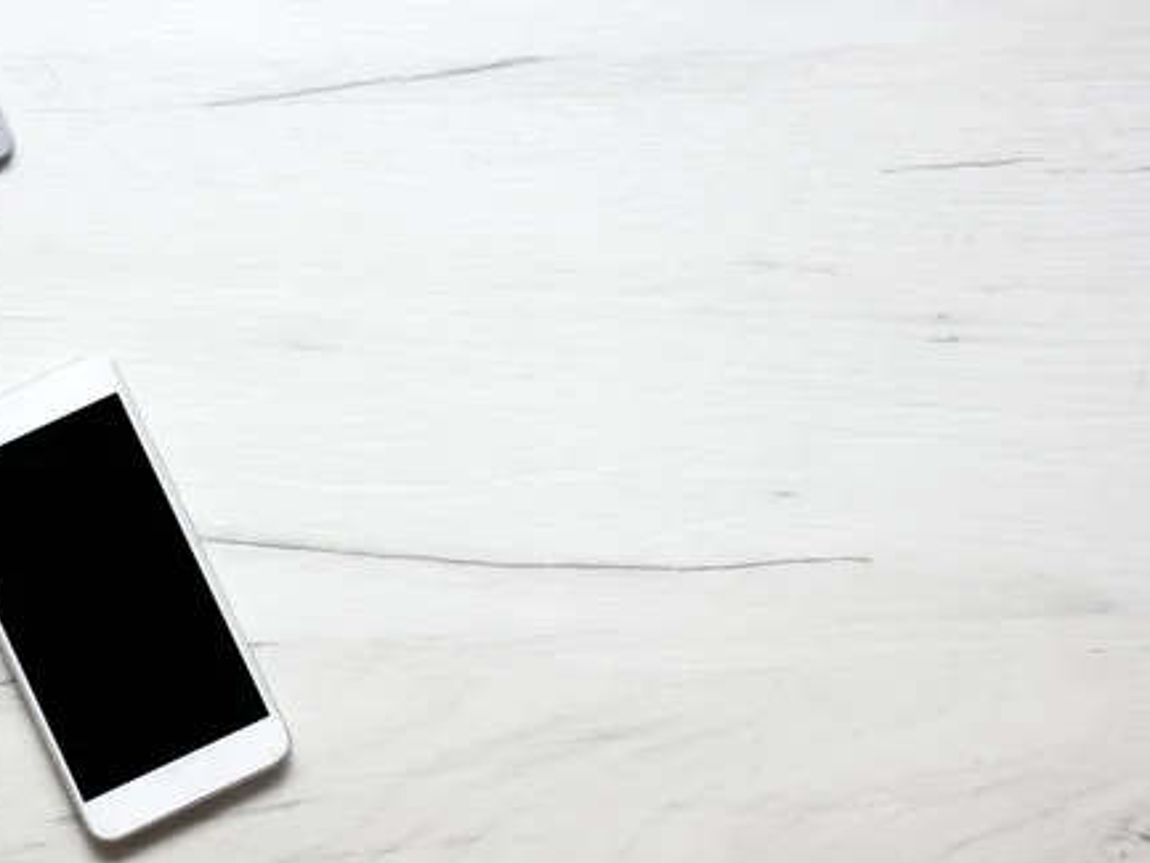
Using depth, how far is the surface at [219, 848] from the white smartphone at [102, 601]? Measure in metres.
Approximately 0.085m
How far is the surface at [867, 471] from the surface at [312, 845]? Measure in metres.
Approximately 0.209m
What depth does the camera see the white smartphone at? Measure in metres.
Approximately 0.802m
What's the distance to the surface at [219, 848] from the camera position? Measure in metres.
Approximately 0.806m
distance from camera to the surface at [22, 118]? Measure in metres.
Approximately 0.806m
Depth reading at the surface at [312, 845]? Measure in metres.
Approximately 0.806m
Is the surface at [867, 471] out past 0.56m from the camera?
Yes
